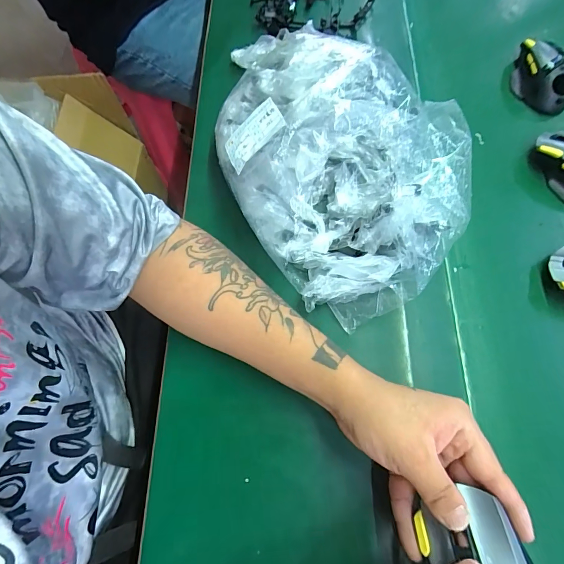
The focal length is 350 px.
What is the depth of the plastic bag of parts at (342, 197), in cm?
36.6
